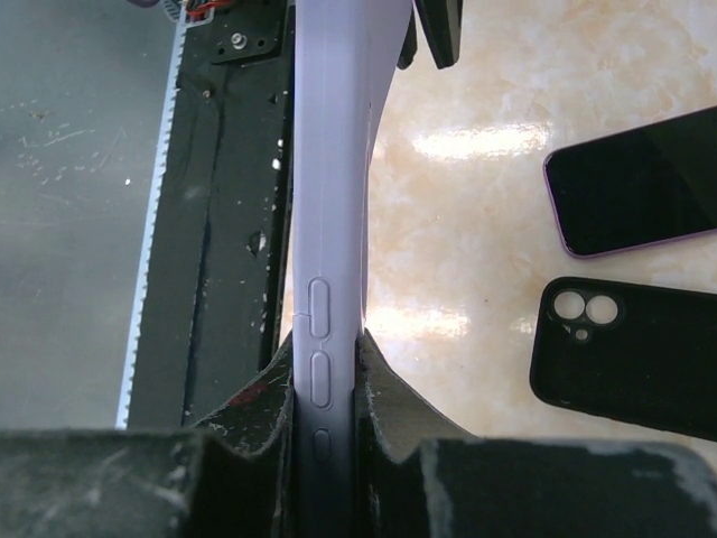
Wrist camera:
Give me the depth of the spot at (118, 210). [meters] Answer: 0.432 meters
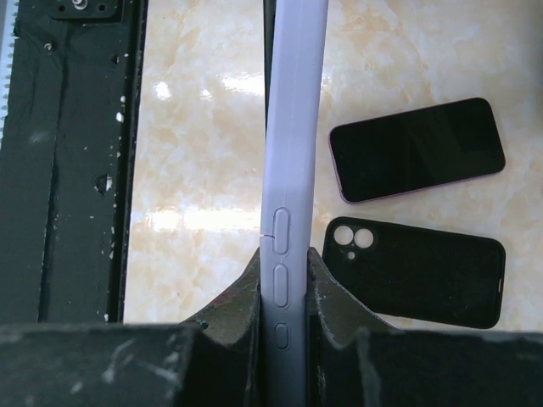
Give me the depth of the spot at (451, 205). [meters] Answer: 0.309 meters
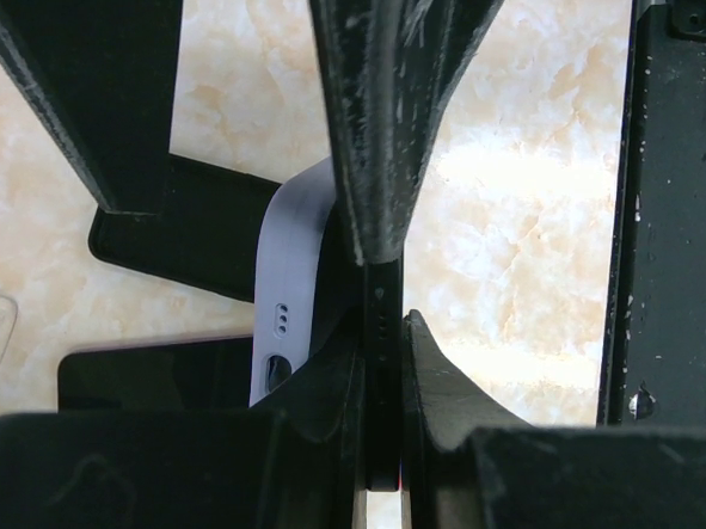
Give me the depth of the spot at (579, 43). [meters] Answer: 0.341 meters
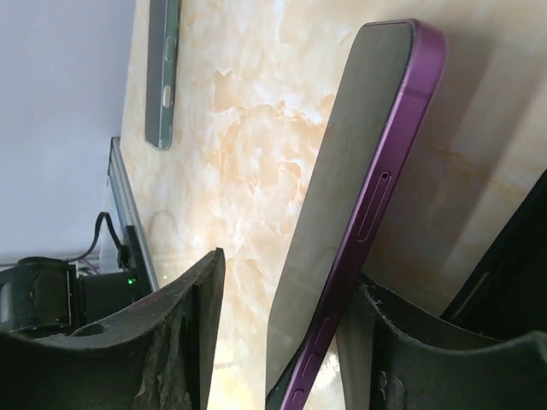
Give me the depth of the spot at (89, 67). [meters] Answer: 0.558 meters
